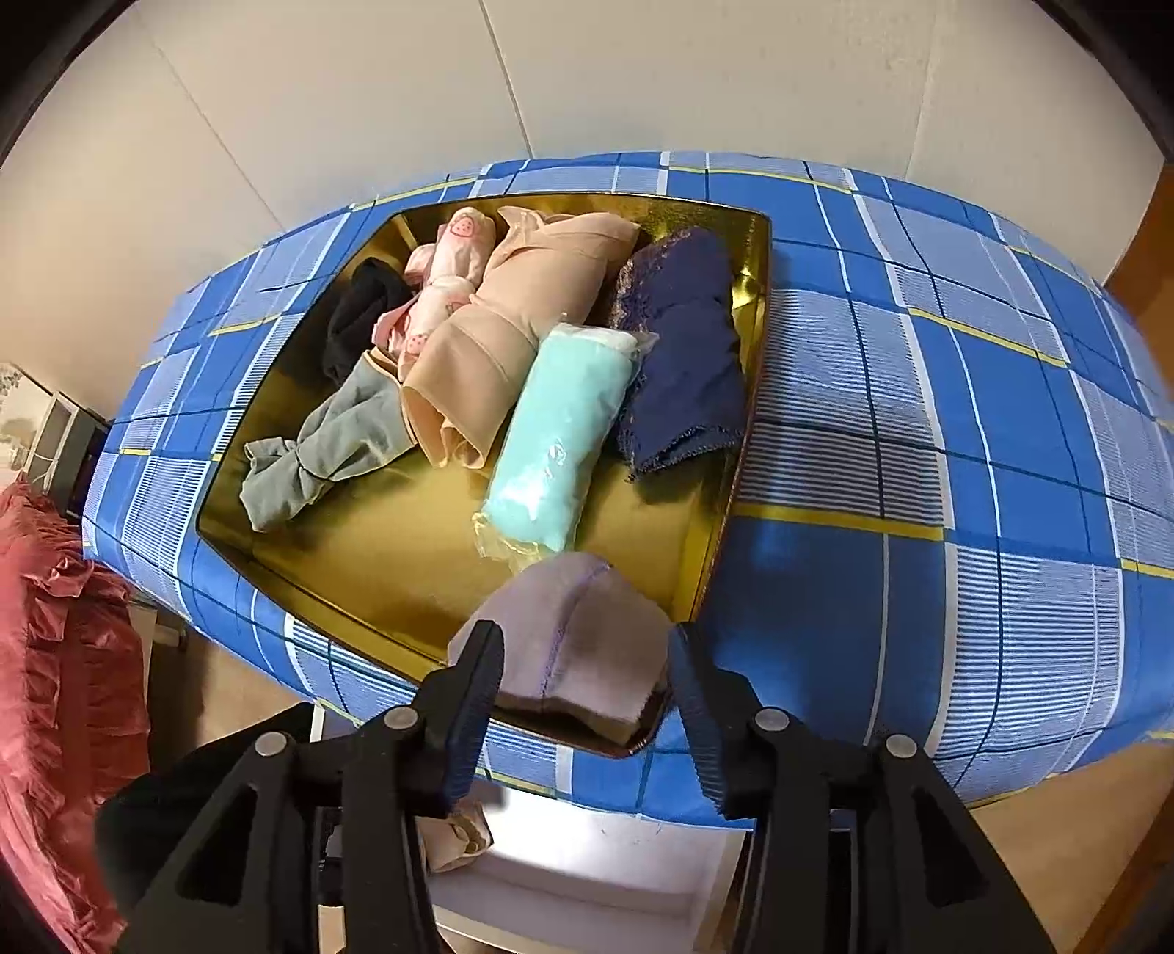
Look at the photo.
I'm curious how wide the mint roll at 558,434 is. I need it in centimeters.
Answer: approximately 3.9 centimeters
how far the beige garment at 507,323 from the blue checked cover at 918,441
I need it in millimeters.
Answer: approximately 213 millimeters
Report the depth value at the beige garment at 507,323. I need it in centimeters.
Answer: approximately 19.0 centimeters
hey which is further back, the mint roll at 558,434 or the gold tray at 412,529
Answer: the gold tray
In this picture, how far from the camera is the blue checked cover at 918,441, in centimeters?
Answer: approximately 18.5 centimeters
